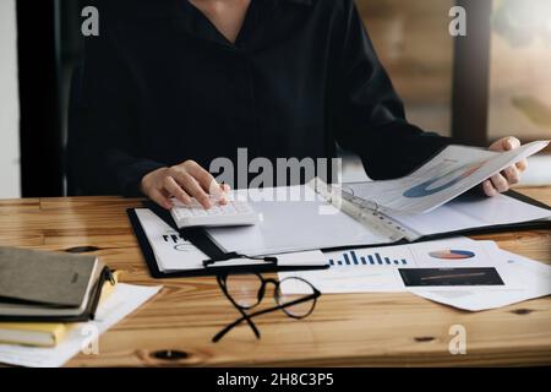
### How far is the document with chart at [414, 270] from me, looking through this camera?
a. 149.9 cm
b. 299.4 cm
a

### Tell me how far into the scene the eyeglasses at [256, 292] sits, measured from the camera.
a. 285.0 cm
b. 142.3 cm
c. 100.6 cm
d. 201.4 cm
b

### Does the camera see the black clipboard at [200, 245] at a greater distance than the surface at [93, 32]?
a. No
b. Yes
a

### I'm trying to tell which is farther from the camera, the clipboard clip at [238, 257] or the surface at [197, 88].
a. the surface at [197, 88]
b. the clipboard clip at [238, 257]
a

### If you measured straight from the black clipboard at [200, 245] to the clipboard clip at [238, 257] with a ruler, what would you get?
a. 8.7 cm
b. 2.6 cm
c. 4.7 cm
a

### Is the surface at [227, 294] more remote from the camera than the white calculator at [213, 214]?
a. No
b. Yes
a

